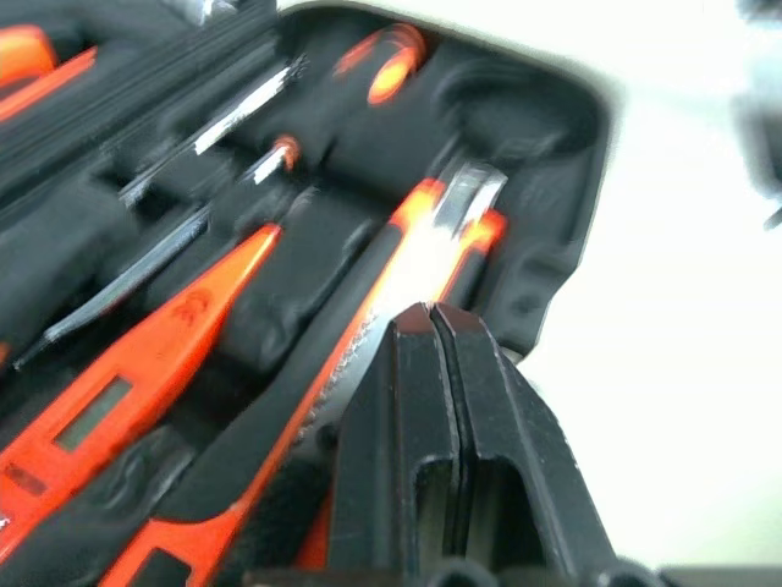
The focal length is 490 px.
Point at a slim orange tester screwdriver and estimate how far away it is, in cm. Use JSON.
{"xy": [136, 391], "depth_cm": 9.9}
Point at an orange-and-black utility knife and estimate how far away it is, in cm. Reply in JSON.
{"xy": [391, 263], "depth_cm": 12.3}
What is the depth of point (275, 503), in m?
0.082
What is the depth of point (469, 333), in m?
0.078
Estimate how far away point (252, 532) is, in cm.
7.9
